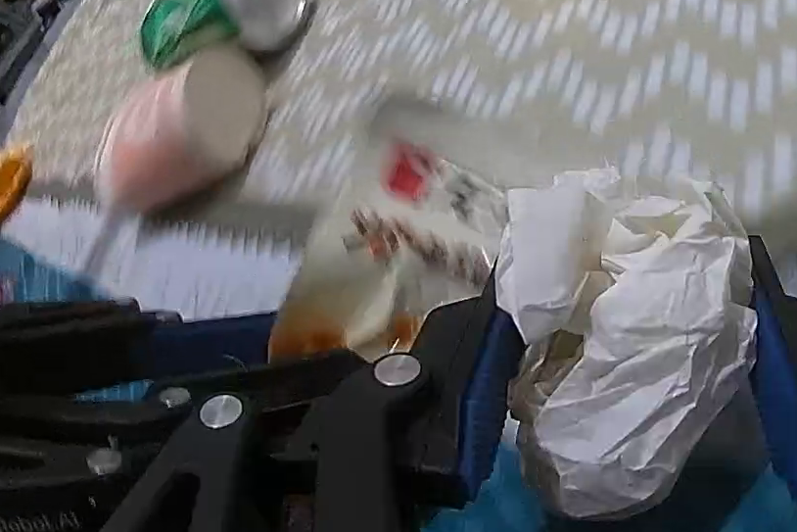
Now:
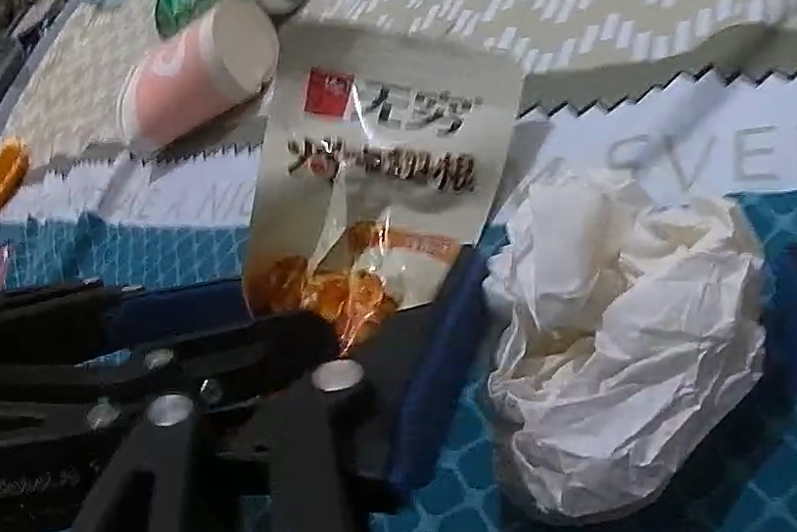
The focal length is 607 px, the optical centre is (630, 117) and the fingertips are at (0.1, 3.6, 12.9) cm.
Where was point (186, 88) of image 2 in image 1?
[160, 156]
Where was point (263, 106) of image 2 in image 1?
[252, 174]
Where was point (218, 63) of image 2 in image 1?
[192, 132]
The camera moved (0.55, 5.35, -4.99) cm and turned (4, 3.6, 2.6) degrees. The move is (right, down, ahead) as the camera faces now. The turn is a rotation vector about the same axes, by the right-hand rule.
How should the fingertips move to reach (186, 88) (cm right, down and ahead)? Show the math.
Same point in image 1: (160, 156)
Lens distortion: too large to triangulate
Depth ≈ 22.4 cm
Right of the camera ≈ -20.4 cm
Down from the camera ≈ -1.3 cm
Offset = (right, down, depth) - fingertips = (-20.4, -1.3, 22.4) - (0.1, 3.6, 12.9) = (-20.5, -4.9, 9.5) cm
If I closed now, would that point be between the fingertips? no
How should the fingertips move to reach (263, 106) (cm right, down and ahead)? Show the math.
Same point in image 1: (252, 174)
Lens distortion: too large to triangulate
Depth ≈ 25.3 cm
Right of the camera ≈ -17.6 cm
Down from the camera ≈ -0.5 cm
Offset = (right, down, depth) - fingertips = (-17.6, -0.5, 25.3) - (0.1, 3.6, 12.9) = (-17.7, -4.1, 12.4) cm
If I closed now, would that point be between the fingertips? no
